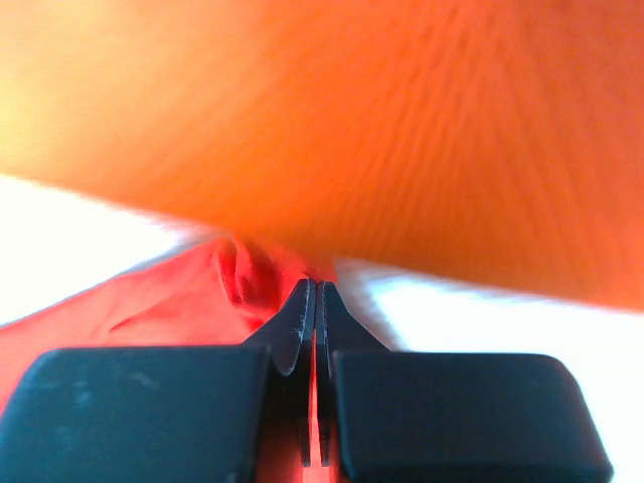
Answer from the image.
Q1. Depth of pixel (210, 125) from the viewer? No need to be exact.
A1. 16 centimeters

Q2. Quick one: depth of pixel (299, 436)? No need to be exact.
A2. 7 centimeters

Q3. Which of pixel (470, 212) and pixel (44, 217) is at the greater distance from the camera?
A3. pixel (44, 217)

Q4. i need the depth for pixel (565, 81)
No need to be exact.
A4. 13 centimeters

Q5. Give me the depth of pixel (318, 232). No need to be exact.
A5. 17 centimeters

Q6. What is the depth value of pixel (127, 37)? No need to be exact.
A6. 16 centimeters

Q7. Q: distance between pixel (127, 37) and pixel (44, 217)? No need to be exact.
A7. 11 centimeters

